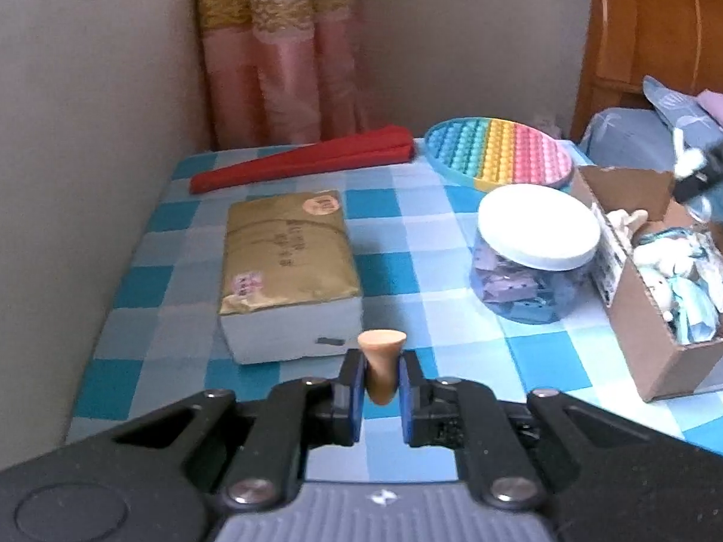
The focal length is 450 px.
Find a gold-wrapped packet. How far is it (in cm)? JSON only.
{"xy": [289, 271], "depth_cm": 29.5}
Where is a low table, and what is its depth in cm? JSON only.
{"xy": [161, 283], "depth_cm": 37.2}
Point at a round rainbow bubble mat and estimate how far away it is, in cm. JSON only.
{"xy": [501, 149], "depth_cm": 56.2}
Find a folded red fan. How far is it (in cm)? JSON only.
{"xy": [304, 155], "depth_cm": 52.7}
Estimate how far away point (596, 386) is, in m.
0.290
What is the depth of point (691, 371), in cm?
25.0
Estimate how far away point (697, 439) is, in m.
0.244
